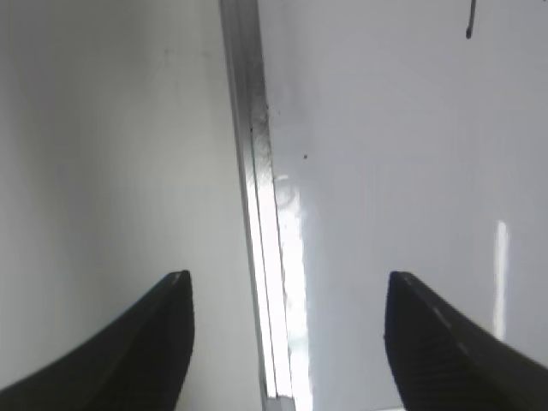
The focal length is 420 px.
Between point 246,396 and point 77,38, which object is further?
point 246,396

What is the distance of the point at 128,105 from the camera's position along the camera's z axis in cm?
23.7

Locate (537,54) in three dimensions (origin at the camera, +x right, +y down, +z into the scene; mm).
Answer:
(161, -84, 259)

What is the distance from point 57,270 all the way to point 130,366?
20.5cm

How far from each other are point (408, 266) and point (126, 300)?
0.600 ft

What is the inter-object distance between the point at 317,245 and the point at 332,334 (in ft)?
0.214

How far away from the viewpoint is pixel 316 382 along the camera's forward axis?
0.292 m

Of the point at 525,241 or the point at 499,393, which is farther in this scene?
the point at 525,241

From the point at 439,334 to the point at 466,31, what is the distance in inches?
8.70

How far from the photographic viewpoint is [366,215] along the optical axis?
0.882ft

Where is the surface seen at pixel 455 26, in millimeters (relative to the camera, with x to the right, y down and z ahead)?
(106, -97, 249)

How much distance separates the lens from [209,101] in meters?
0.242

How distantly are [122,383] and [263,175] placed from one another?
0.187 m

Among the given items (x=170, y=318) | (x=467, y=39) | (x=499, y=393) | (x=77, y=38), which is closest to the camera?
(x=499, y=393)

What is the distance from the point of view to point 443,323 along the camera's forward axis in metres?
0.088

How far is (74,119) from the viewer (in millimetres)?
235

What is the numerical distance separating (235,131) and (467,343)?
188 mm

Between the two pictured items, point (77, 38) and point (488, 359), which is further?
point (77, 38)

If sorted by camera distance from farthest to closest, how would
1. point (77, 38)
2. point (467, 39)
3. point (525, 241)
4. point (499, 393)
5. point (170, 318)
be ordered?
point (525, 241)
point (467, 39)
point (77, 38)
point (170, 318)
point (499, 393)

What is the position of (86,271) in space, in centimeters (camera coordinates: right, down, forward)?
(-11.3, 4.8, 25.6)

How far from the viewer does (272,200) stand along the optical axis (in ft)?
0.849

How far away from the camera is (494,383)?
6.8cm

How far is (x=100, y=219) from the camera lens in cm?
25.0
